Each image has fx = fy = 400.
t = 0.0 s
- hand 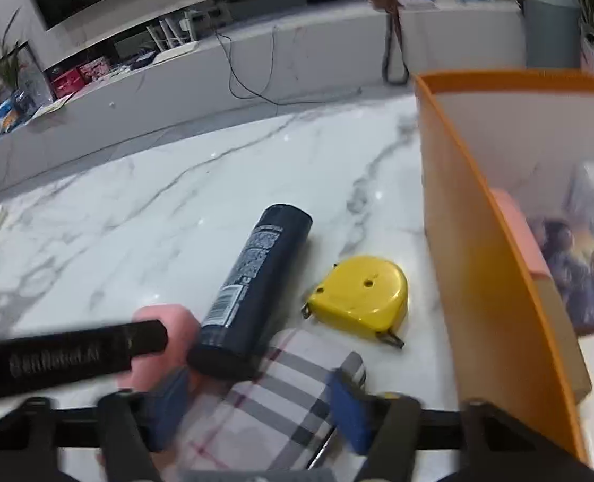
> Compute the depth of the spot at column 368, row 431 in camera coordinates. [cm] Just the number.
8.6
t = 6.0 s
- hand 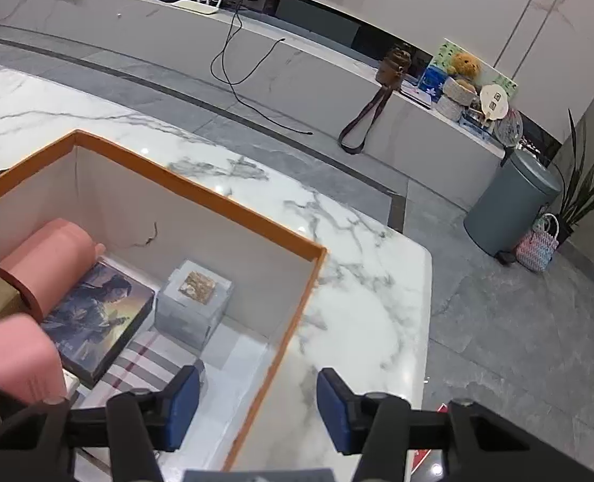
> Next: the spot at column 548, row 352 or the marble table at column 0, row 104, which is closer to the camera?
marble table at column 0, row 104
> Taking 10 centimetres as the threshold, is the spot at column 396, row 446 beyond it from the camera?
nope
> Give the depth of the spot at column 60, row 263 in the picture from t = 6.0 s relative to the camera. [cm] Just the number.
25.3
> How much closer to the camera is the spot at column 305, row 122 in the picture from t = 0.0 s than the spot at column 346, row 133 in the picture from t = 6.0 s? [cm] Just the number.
117.0
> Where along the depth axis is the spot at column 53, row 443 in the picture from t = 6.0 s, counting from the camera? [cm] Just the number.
5.9
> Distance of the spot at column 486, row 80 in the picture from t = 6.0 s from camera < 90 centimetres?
nope
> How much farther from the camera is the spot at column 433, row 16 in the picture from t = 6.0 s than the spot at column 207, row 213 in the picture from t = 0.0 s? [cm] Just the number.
110.1
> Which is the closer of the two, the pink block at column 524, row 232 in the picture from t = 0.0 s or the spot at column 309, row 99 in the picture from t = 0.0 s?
pink block at column 524, row 232 in the picture from t = 0.0 s
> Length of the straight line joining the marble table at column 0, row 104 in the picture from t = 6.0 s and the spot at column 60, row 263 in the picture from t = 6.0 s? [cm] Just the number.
40.2
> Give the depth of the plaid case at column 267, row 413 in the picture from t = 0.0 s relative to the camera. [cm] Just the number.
18.3
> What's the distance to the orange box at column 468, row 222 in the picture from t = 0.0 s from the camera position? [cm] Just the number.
15.0
